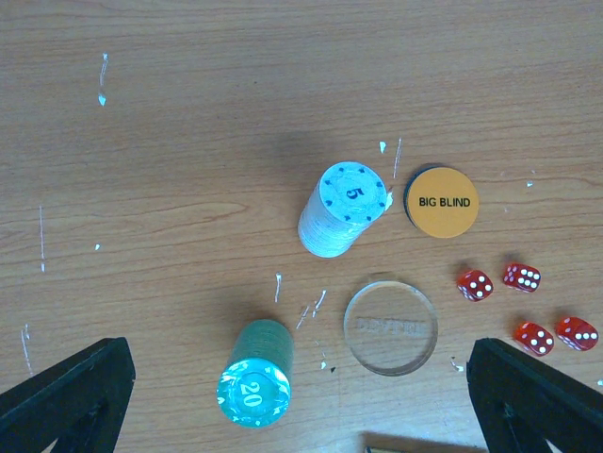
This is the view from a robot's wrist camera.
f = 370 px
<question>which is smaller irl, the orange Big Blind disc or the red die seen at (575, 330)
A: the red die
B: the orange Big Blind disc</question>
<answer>A: the red die</answer>
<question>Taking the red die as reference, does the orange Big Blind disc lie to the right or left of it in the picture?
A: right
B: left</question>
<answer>B: left</answer>
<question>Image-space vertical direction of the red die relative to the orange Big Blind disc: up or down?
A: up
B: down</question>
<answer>B: down</answer>
